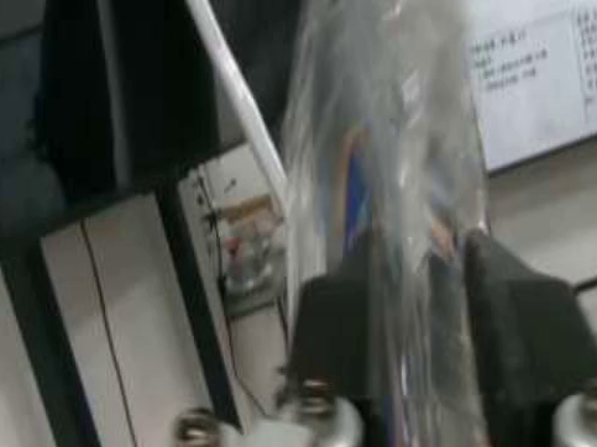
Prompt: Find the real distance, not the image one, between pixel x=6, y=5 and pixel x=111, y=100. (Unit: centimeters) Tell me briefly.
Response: About 20.4 centimeters.

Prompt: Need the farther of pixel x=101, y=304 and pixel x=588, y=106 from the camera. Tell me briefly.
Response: Farther: pixel x=588, y=106

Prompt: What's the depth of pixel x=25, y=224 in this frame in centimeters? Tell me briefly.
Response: About 78.8 centimeters from the camera.

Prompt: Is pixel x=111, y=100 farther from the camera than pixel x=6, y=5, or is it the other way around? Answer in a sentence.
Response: Pixel x=111, y=100 sits farther back.

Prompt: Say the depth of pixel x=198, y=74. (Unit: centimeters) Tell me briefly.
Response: About 134.5 centimeters from the camera.

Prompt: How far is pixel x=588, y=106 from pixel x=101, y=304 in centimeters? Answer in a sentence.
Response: That's roughly 196.9 centimeters.

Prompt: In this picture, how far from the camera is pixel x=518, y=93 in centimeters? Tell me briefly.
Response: Approximately 232.7 centimeters.

